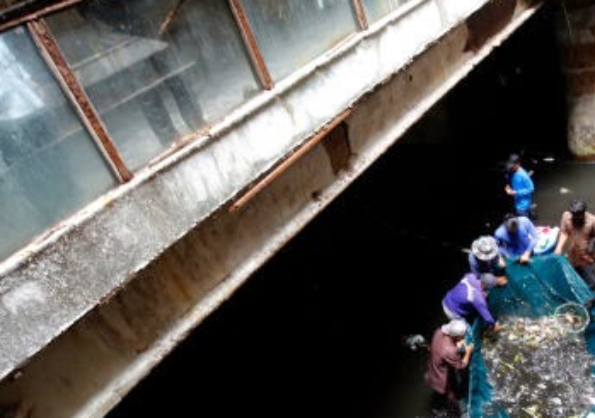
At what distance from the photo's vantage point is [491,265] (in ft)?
23.7

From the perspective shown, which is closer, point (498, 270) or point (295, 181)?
point (295, 181)

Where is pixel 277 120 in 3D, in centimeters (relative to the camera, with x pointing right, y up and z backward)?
(-15, 77, -444)

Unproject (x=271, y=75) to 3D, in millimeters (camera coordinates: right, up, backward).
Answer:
(-196, 1172, -4484)

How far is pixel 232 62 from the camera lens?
422 cm

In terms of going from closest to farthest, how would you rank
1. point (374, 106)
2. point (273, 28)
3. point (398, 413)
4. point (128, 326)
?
point (128, 326)
point (273, 28)
point (374, 106)
point (398, 413)

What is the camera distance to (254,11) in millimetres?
4311

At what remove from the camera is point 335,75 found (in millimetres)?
4857

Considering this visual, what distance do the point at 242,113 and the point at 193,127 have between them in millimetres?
426

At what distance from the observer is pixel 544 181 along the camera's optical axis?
1076 cm

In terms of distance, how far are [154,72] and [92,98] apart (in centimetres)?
49

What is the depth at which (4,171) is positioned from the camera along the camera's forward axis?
321 centimetres

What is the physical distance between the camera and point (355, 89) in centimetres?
506

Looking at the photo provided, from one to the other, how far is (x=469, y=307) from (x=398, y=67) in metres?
3.56

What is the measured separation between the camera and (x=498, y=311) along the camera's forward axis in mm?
7432

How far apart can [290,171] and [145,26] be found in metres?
1.68

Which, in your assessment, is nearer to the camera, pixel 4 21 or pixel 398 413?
pixel 4 21

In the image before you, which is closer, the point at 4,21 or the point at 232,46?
the point at 4,21

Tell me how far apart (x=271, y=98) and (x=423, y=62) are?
2635mm

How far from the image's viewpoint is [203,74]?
4.06m

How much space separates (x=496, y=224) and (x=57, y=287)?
9.33m

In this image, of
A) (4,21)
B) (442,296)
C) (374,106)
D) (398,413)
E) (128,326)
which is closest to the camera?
(4,21)

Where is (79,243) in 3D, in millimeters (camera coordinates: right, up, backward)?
(-1355, -224, -3369)
